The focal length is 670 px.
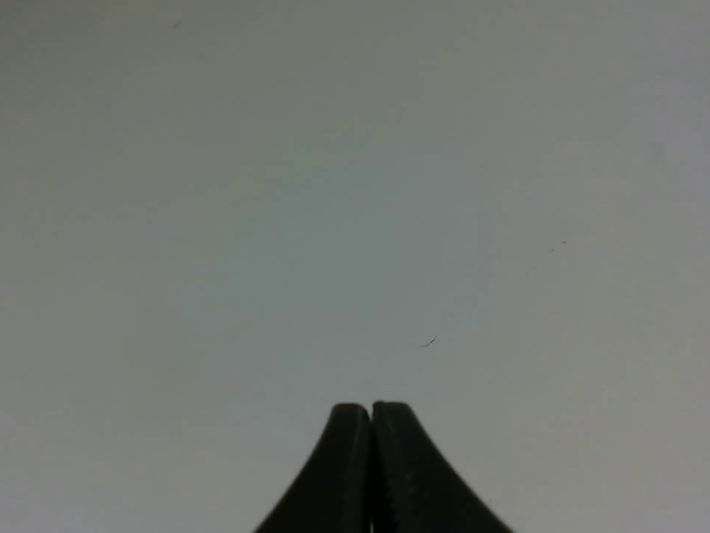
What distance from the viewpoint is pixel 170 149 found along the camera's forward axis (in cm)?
35.4

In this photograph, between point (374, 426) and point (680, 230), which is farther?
point (680, 230)

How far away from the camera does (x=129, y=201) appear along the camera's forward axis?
0.351 meters

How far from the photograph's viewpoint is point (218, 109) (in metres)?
0.354

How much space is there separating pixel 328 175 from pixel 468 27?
0.105 m

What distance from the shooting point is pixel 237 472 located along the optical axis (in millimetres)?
327

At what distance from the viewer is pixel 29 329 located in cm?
34.6

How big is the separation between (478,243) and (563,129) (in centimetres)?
7.0

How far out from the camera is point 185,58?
0.361m

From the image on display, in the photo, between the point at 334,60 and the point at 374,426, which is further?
the point at 334,60

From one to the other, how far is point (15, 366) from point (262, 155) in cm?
16.7

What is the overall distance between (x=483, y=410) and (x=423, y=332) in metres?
0.047

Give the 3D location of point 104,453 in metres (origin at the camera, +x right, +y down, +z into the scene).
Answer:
(-0.125, 0.093, 0.334)

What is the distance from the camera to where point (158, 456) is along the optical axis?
331mm

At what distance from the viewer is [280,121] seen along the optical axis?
13.78 inches

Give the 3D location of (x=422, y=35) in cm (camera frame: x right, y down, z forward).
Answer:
(3.5, -11.9, 35.0)

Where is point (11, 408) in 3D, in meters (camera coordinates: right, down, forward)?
(-0.175, 0.072, 0.341)

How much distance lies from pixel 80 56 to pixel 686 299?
0.335 m

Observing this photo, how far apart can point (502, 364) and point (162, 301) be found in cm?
17.3

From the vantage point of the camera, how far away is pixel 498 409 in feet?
1.053
